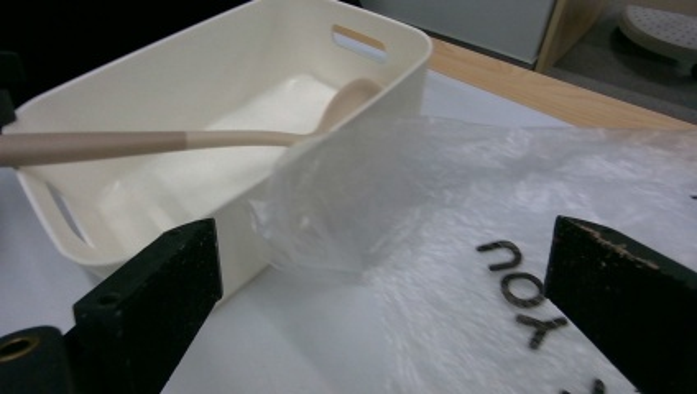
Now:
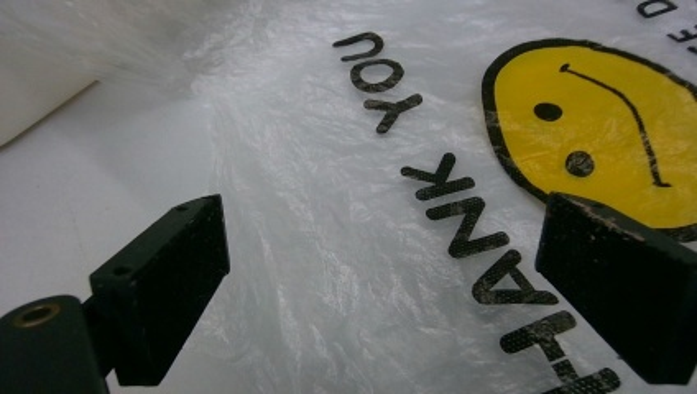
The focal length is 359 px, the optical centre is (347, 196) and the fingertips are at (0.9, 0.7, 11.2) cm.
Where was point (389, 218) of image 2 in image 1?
out of view
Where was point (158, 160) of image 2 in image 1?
[341, 343]
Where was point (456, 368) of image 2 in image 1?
out of view
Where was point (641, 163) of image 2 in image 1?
out of view
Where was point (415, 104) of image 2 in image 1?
[560, 324]
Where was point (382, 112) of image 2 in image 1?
[532, 328]
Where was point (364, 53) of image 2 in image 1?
[507, 263]
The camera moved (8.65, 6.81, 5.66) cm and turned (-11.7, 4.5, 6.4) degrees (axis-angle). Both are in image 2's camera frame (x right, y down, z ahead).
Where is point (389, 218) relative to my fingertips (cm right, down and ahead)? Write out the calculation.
Same point in image 1: out of view, so can't triangulate
Depth by eye ≈ 15.8 cm
Right of the camera = (x - centre x) · depth / focal length = (389 - 347) · 15.8 / 359 = 1.8 cm
Down from the camera = (y - centre y) · depth / focal length = (218 - 196) · 15.8 / 359 = 1.0 cm
From the fingertips = (right, down, depth) - fingertips = (1.8, 1.0, 15.8) - (0.9, 0.7, 11.2) = (0.9, 0.3, 4.6) cm
Would closing now pinch that exact spot? no
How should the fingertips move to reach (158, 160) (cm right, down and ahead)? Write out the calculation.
Same point in image 1: (341, 343)
Lens distortion: small
With the camera's turn undone = (341, 343) rotated by (11.7, -4.5, -6.4) degrees = (325, 265)
Parallax in x = 325 - 158 = 167 px
Pixels from centre = 325 - 347 = -22 px
Depth = (focal length · move right - pixels from centre · move ahead) / parallax = (359 · 8.65 - (-22) · 5.66) / 167 = (3105.35 - (-124.52)) / 167 = 3229.87 / 167 = 19.3 cm
Right of the camera = (x - centre x) · depth / focal length = (158 - 347) · 19.3 / 359 = -10.2 cm
Down from the camera = (y - centre y) · depth / focal length = (160 - 196) · 19.3 / 359 = -1.9 cm
From the fingertips = (right, down, depth) - fingertips = (-10.2, -1.9, 19.3) - (0.9, 0.7, 11.2) = (-11.1, -2.6, 8.1) cm
Would closing now pinch that exact spot? no
